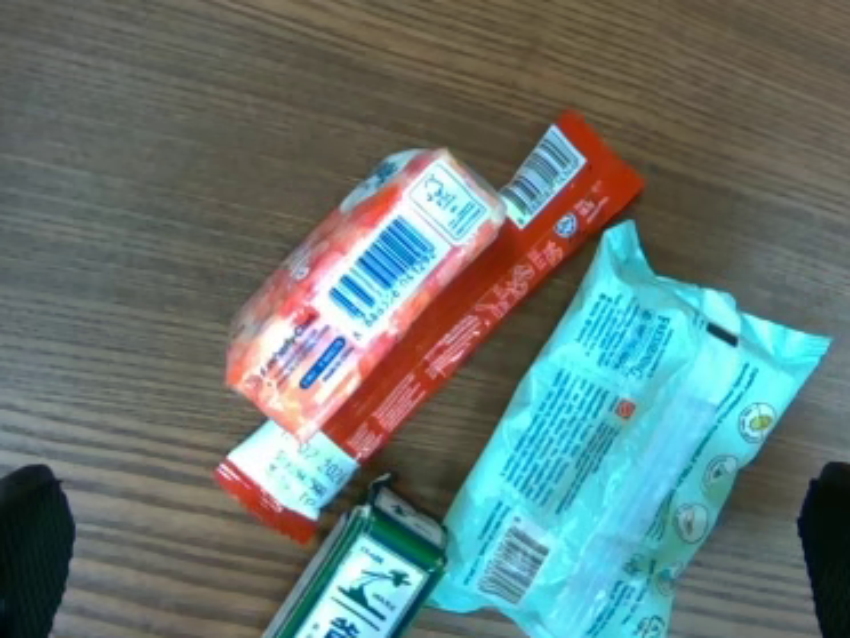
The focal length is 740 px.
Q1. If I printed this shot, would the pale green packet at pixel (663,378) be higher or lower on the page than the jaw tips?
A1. higher

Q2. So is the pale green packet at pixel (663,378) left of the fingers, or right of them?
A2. right

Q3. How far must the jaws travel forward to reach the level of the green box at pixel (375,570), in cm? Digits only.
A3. 7.1

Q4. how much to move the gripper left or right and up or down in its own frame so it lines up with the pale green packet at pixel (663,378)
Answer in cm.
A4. right by 6.6 / down by 5.9

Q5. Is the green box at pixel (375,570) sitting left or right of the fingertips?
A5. left

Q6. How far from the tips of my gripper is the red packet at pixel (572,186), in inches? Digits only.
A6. 5.8

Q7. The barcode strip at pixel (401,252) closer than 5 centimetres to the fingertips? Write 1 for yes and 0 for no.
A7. 0

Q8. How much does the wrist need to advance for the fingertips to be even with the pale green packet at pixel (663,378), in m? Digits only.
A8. 0.107

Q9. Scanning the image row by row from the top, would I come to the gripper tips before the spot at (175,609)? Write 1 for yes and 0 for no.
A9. 1

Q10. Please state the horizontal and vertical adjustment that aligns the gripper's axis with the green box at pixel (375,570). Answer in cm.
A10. left by 1.7 / down by 9.7

